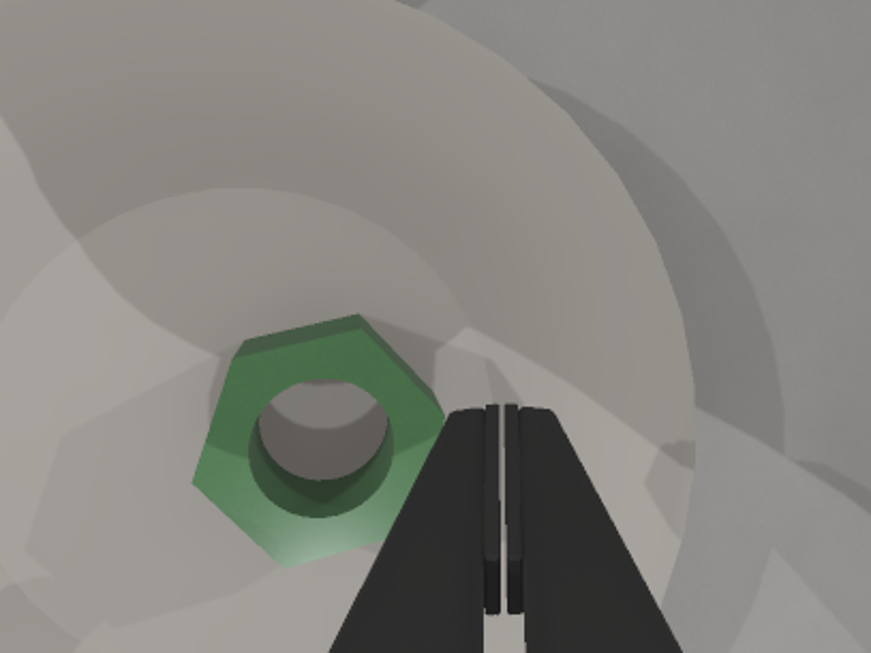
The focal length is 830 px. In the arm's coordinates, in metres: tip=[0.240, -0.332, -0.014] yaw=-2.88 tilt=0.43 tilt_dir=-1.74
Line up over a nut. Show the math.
Nut: at (287, 497)
Going straight down, the gripper lands at: (459, 369)
Error right in the image ≈ -0.034 m
Error up in the image ≈ -0.019 m
Image right, in the arm's axes = (cos(yaw), sin(yaw)) = (cos(-2.88), sin(-2.88)) = (-0.966, -0.259)
Image up, in the arm's axes = (-sin(yaw), cos(yaw)) = (0.259, -0.966)
Move = error right × image right + error up × image up = -0.034 × (-0.966, -0.259) + (-0.019) × (0.259, -0.966) = (0.028, 0.027) m
Goal = tip + move = (0.240, -0.332) + (0.028, 0.027) = (0.268, -0.305) m
Length of the move = √(0.028² + 0.027²) = 0.039 m
Lined up before the move (within 0.02 m)? 0.039 ≥ 0.02, so no
